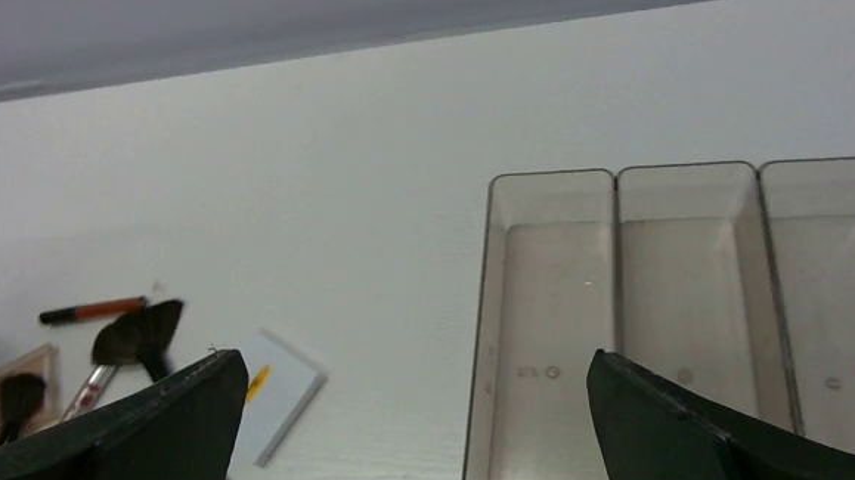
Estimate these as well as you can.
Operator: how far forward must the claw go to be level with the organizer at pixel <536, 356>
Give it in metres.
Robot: 0.129
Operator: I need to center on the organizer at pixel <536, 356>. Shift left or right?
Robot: right
